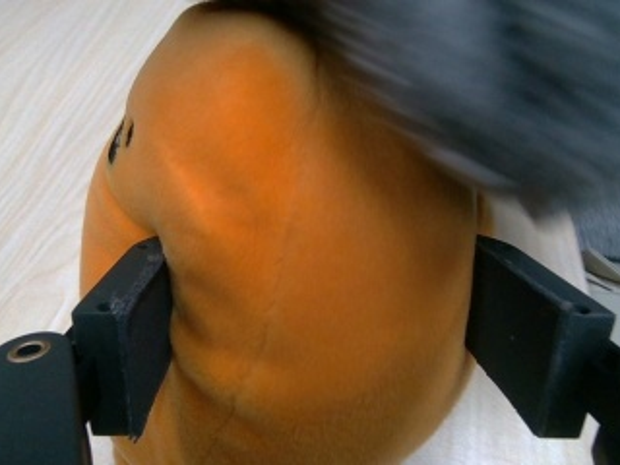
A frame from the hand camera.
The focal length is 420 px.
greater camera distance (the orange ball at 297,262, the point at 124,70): the point at 124,70
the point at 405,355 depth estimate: 8.2cm
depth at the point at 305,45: 7.4cm
